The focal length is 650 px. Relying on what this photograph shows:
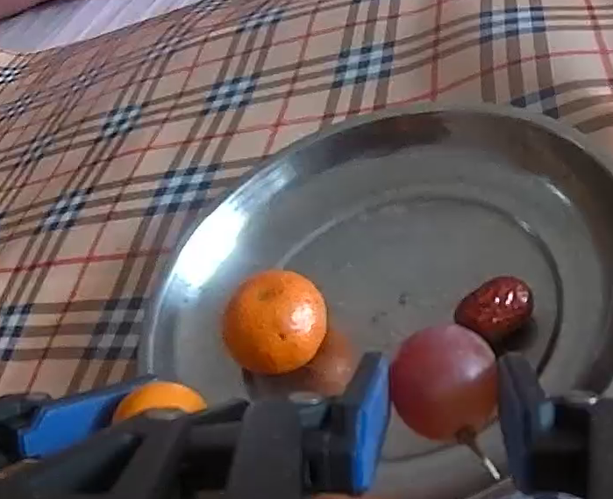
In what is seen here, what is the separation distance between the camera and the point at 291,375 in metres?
0.264

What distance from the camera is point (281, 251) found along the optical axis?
0.314 metres

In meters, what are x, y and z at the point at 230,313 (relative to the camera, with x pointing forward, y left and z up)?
(0.262, 0.031, -0.025)

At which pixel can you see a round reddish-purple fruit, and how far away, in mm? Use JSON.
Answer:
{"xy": [444, 381], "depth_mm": 130}

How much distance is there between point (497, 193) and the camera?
281mm

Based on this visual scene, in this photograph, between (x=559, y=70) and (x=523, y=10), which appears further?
(x=523, y=10)

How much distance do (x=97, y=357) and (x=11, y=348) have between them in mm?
73

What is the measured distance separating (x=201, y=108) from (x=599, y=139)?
0.922 ft

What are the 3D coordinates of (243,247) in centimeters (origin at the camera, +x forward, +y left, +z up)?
(31.3, 3.0, 0.1)

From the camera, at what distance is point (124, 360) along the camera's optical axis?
0.305 metres

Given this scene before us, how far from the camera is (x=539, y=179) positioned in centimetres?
26.7

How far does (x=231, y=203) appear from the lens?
0.320m

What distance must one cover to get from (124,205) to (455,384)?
30.7 centimetres

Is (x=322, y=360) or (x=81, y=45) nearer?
(x=322, y=360)

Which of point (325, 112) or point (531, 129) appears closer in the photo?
point (531, 129)

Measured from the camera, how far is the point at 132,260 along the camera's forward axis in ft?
1.169

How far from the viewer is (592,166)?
0.248 m

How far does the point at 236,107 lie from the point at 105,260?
0.140 m
